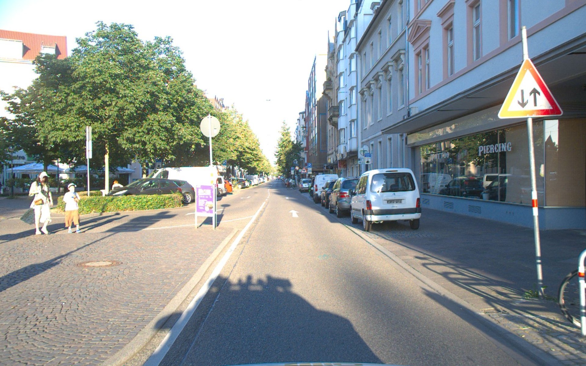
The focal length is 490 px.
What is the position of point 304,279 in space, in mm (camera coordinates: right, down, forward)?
(108, 1488, 7718)

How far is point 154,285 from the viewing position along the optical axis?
23.4ft

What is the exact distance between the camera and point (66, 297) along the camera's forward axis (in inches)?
246

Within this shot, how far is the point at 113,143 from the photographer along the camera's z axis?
30.1 meters

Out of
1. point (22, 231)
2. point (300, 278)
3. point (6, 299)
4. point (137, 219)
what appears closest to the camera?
point (6, 299)

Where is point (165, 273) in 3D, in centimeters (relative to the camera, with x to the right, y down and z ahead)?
(-216, 144, 802)

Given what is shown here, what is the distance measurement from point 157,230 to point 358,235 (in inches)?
231

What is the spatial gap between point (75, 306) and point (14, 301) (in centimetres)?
80

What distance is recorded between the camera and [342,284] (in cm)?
745

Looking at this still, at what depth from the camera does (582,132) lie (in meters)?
12.6

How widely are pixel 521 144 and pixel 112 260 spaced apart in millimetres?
11438

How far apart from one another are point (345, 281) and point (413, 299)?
125 cm

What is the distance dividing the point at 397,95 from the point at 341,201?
11.2 m

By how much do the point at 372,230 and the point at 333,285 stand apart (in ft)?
25.3

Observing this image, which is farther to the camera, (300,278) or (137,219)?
(137,219)

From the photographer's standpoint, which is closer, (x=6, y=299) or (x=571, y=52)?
(x=6, y=299)

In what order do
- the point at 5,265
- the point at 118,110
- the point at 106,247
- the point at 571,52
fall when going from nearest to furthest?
the point at 5,265 → the point at 571,52 → the point at 106,247 → the point at 118,110

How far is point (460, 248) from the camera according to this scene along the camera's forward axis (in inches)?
418

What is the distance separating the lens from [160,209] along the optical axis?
2327 centimetres

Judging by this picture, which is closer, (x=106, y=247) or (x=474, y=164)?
(x=106, y=247)

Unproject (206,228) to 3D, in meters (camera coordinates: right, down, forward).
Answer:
(-2.71, 1.38, 14.60)

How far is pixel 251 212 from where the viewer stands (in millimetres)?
23582

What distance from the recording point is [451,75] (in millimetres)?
20546
